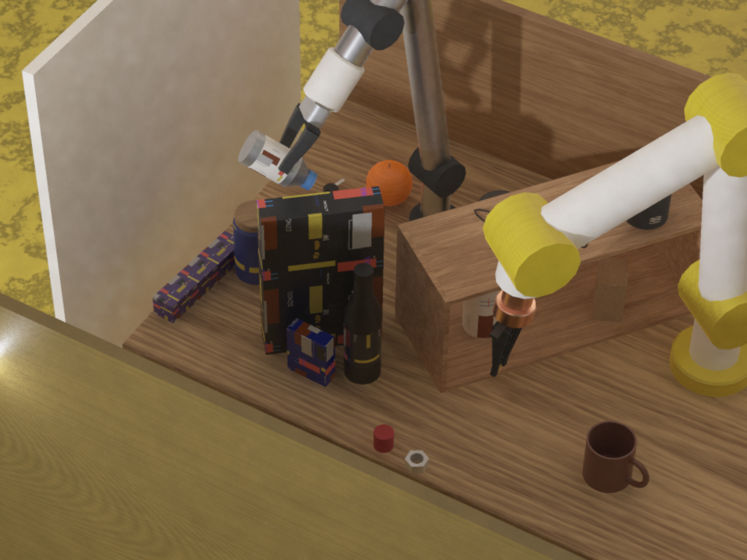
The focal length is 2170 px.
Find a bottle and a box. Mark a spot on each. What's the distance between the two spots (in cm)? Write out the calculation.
Bottle: at (362, 329), depth ≈ 336.7 cm
Box: at (316, 258), depth ≈ 336.2 cm
Difference across the image ≈ 13.2 cm
Depth difference = 336.7 - 336.2 = 0.5 cm
Total distance = √(difference across the image² + depth difference²) = √(13.2² + 0.5²) = 13.2 cm
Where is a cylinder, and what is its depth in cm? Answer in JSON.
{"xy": [384, 438], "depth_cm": 333.8}
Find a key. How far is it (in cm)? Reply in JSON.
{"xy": [333, 186], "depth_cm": 377.4}
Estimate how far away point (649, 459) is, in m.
3.358
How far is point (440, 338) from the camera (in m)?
3.372
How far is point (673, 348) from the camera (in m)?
3.474
